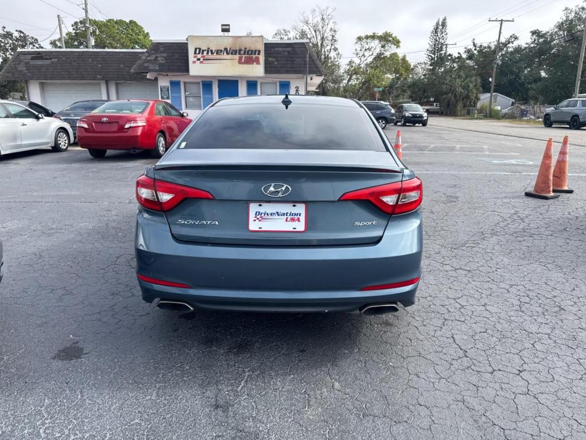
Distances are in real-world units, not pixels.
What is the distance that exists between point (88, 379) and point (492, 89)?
5579 cm

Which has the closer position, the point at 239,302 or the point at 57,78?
the point at 239,302

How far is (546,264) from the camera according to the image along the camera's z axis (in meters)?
4.25

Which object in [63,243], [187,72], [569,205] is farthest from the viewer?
[187,72]

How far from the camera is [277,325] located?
3129 mm

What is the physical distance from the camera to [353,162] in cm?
255

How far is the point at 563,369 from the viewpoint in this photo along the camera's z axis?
2.60m

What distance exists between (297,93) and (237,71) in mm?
3065

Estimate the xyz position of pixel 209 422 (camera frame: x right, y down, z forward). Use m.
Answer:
(-0.41, 1.01, 2.18)

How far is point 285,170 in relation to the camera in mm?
2439

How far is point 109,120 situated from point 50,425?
922 centimetres

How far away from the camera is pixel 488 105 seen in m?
54.6

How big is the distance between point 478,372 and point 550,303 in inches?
51.2

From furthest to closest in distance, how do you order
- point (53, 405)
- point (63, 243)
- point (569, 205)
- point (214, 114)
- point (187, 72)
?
point (187, 72), point (569, 205), point (63, 243), point (214, 114), point (53, 405)

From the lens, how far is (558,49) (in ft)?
194

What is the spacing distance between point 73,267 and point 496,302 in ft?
12.3

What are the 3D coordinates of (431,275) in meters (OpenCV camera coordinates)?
(1.27, 0.50, 4.00)

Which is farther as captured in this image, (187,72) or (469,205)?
(187,72)

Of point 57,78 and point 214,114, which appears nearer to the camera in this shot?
point 214,114

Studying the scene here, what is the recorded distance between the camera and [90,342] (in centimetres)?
286

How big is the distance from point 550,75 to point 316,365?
67.8 metres

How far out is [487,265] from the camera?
4.25 m

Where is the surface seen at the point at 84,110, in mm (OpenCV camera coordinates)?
(-7360, -3863, 15406)
